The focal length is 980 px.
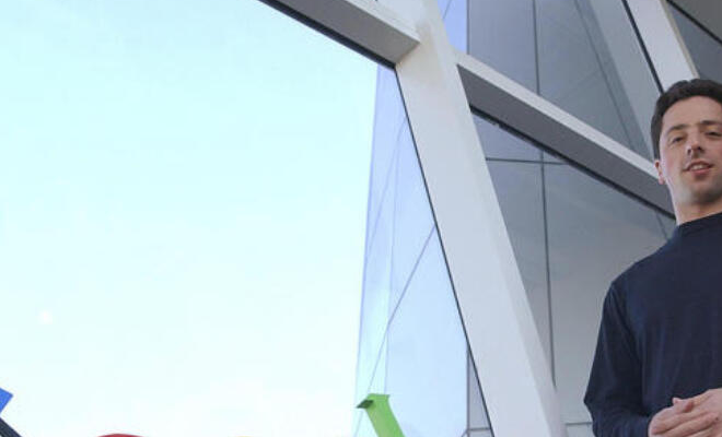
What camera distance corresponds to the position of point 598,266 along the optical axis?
2.53 metres

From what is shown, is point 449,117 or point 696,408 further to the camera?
point 449,117

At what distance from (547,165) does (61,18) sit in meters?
1.36

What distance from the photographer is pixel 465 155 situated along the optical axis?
2.21m

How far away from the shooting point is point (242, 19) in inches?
88.1

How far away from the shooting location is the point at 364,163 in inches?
89.0

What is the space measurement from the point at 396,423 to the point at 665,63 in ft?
7.21

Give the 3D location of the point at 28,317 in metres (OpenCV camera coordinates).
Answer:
(-0.49, 0.15, 1.49)

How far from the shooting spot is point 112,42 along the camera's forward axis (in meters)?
1.94

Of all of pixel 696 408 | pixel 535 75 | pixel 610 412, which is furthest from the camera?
pixel 535 75

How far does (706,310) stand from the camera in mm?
1431

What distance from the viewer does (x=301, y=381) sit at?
176cm

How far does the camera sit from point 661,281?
60.0 inches

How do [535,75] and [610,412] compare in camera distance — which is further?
[535,75]

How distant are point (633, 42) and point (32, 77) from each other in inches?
97.8

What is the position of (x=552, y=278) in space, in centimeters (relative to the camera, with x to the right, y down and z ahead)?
(47, 14, 236)

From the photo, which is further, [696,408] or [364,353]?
[364,353]

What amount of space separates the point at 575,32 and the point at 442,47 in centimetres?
105

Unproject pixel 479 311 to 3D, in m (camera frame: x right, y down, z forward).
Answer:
(0.25, 0.20, 2.07)

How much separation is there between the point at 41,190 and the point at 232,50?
648 mm

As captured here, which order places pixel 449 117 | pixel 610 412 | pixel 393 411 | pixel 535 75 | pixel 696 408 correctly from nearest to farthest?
pixel 696 408 < pixel 610 412 < pixel 393 411 < pixel 449 117 < pixel 535 75

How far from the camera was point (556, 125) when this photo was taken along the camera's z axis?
271cm

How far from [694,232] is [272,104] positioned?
3.15 ft
